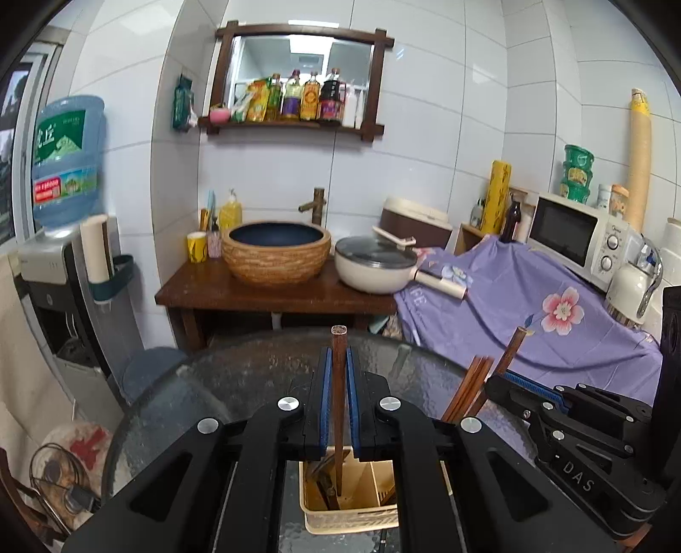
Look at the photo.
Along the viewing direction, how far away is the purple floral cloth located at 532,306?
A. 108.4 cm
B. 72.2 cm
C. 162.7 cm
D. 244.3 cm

B.

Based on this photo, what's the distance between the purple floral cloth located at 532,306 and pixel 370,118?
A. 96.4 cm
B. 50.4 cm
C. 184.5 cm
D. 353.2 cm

A.

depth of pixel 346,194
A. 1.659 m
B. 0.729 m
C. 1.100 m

C.

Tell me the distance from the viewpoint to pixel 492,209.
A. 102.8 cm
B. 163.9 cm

A.

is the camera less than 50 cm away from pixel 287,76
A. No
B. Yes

A.

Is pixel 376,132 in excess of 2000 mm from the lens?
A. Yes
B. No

B.

